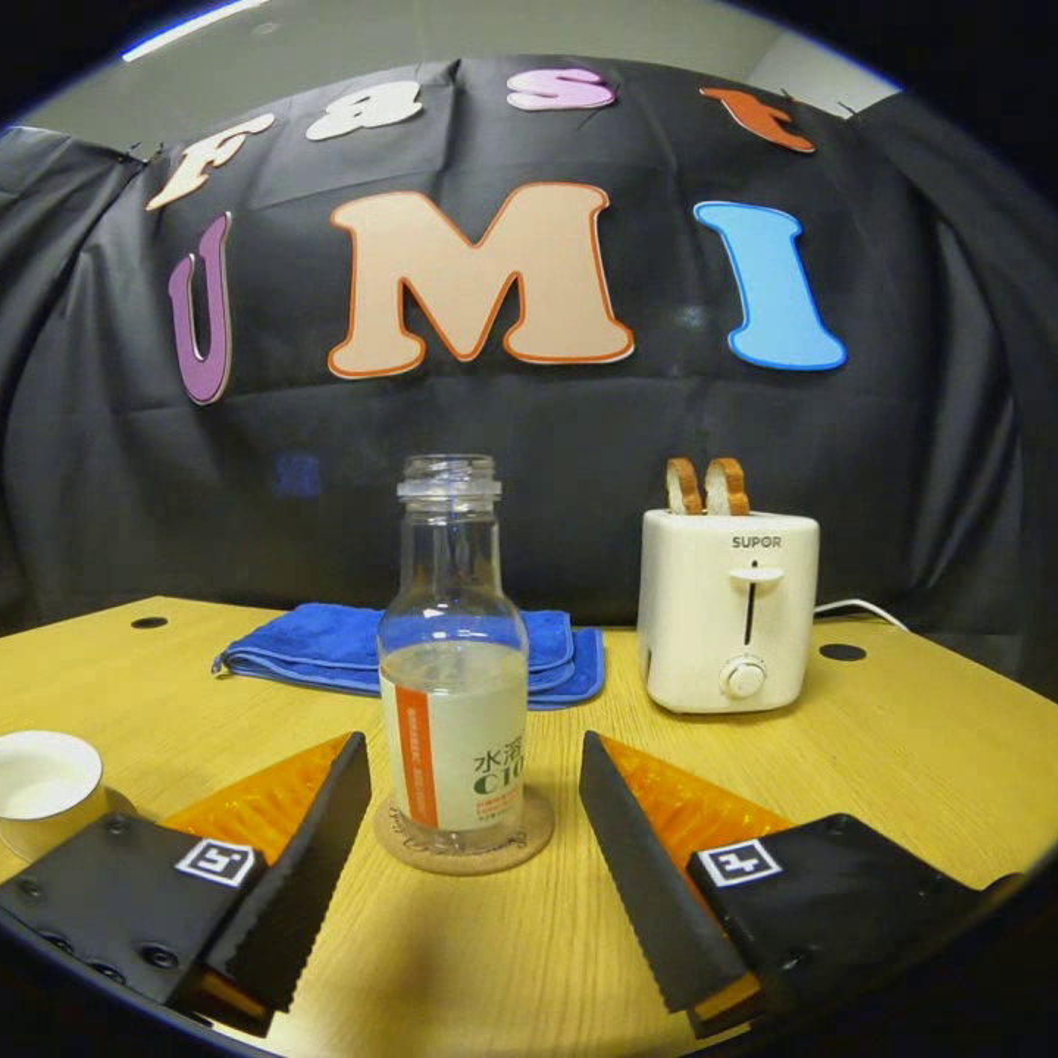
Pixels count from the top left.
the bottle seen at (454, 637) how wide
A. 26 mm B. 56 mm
B

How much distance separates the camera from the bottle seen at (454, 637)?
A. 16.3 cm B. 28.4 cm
A

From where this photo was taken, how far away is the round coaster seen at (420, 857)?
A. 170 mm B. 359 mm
A

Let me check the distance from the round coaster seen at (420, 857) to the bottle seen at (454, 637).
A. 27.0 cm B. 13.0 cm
B

